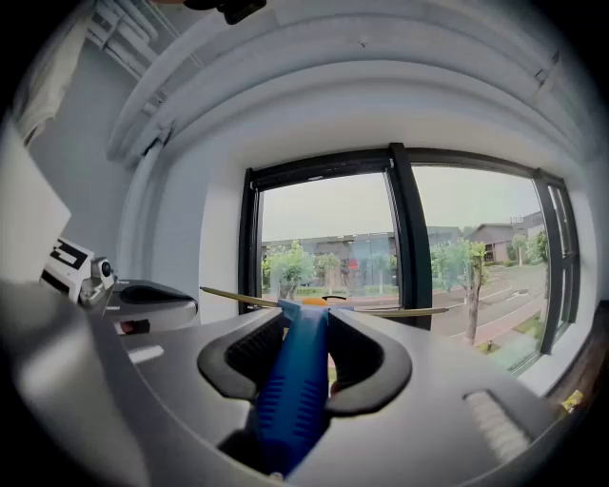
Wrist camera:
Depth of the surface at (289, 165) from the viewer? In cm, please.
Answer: 80.6 centimeters.
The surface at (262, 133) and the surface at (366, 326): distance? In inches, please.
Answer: 31.9 inches.
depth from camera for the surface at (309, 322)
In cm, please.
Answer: 9.5 centimeters.
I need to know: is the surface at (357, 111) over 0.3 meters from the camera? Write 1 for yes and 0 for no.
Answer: 1
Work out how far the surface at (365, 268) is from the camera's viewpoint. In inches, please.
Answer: 27.4 inches.
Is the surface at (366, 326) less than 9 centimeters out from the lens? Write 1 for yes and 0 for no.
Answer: 1
